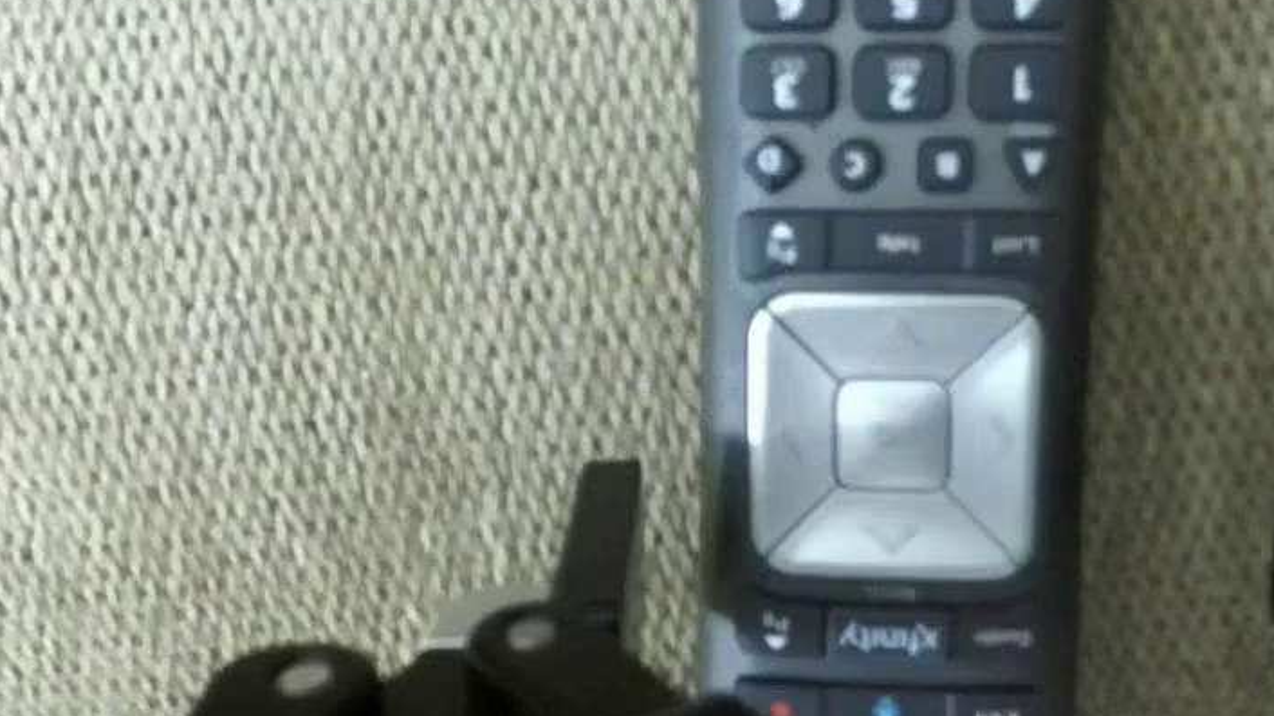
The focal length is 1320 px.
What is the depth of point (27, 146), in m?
0.180
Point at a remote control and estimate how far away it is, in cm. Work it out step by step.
Location: (894, 444)
Edge pixels: (702, 247), (1094, 247)
Apparent size = 1094 - 702 = 392 px
Actual size ≈ 4.5 cm
Depth = focal length × actual size / apparent size = 1320 × 4.5 / 392 = 15.2 cm
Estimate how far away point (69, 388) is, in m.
0.181
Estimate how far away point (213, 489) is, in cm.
18.2
